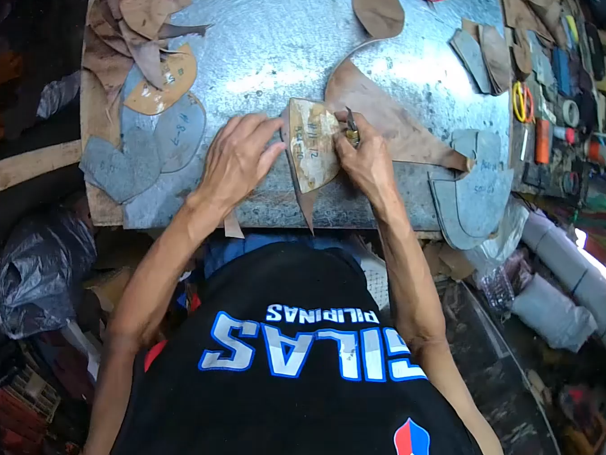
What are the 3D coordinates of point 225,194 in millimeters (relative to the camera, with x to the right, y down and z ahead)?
(-92, -39, 321)

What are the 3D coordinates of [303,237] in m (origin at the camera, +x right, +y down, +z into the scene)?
(0.002, 0.019, 0.557)

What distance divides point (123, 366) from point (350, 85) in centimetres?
49.0

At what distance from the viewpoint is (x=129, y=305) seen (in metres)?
0.278

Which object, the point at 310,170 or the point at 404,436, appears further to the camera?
the point at 310,170

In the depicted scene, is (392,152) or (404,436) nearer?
(404,436)

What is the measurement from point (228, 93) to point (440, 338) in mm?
471

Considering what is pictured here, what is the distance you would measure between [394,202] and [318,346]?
0.669 ft

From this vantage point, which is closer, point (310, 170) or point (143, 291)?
point (143, 291)

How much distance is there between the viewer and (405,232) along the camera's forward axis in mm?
351

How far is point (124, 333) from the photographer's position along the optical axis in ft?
0.872

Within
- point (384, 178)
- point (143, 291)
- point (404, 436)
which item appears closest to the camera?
point (404, 436)

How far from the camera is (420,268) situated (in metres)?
0.359

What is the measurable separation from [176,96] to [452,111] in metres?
0.477

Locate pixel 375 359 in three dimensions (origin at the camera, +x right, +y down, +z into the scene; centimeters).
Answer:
(7.4, 12.8, 24.5)

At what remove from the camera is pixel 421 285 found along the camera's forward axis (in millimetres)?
356

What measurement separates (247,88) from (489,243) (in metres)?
1.038

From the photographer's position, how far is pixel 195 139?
0.384 metres

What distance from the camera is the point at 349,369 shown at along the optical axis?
23.2 cm

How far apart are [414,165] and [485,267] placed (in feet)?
2.965

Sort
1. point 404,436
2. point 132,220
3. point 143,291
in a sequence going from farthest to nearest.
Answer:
point 132,220
point 143,291
point 404,436

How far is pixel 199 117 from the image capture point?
0.373 meters

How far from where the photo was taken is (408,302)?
36.3cm
